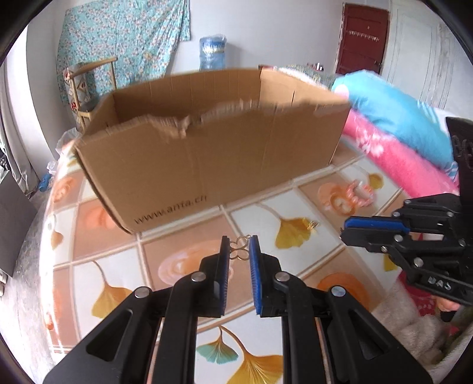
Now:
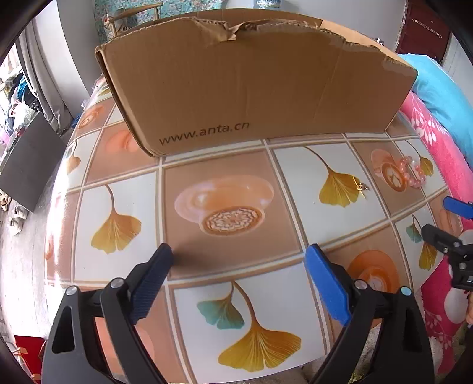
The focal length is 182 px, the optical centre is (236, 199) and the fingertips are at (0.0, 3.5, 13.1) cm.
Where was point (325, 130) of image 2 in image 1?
[273, 183]
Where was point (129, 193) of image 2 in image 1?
[117, 268]
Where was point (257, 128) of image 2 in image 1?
[213, 197]
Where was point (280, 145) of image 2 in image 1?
[236, 207]
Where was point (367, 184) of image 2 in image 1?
[318, 220]
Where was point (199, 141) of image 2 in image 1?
[167, 216]
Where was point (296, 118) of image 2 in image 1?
[245, 182]
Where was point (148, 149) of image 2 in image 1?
[126, 227]
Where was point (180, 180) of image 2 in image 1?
[158, 253]
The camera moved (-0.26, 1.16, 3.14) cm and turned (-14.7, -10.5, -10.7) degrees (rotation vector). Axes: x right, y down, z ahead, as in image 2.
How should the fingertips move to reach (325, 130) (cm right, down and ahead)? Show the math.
Same point in image 1: (273, 183)
Lens distortion: too large to triangulate
Depth ≈ 16.3 cm
Right of the camera ≈ 9.3 cm
Down from the camera ≈ -7.1 cm
From the fingertips = (right, down, depth) - fingertips = (9.3, -7.1, 16.3) - (0.0, 3.5, 13.1) = (9.3, -10.6, 3.2) cm
Between the fingers? no
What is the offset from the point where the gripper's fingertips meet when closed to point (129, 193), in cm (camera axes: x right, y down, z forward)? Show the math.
Same point in image 1: (117, 268)
Lens distortion: too large to triangulate
Depth ≈ 13.6 cm
Right of the camera ≈ -9.1 cm
Down from the camera ≈ -0.5 cm
From the fingertips = (right, down, depth) - fingertips = (-9.1, -0.5, 13.6) - (0.0, 3.5, 13.1) = (-9.1, -4.0, 0.5) cm
Between the fingers? no
